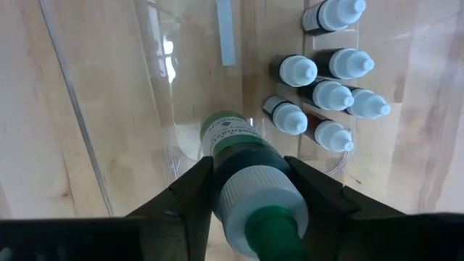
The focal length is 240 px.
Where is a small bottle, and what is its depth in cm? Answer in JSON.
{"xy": [344, 64], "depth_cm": 13.5}
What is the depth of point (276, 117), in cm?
14.3
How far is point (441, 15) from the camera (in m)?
0.17
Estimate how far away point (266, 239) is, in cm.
6.8
